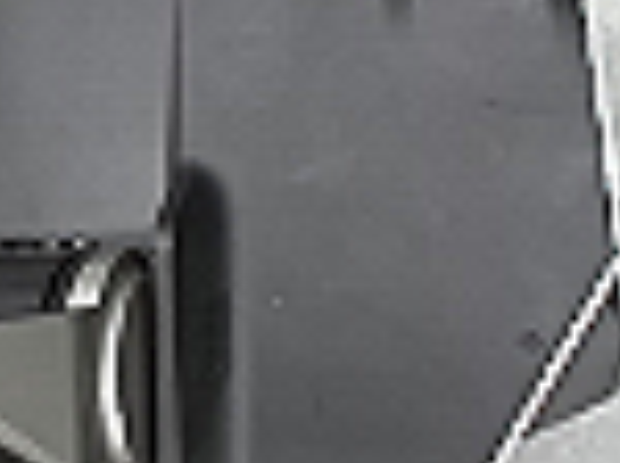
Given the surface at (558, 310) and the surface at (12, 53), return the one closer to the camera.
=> surface at (558, 310)
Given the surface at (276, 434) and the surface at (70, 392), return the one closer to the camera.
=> surface at (70, 392)
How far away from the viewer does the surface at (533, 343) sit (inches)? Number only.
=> 16
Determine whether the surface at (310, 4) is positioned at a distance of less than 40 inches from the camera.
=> yes
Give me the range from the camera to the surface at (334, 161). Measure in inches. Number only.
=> 17
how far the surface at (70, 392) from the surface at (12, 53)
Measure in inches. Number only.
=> 12
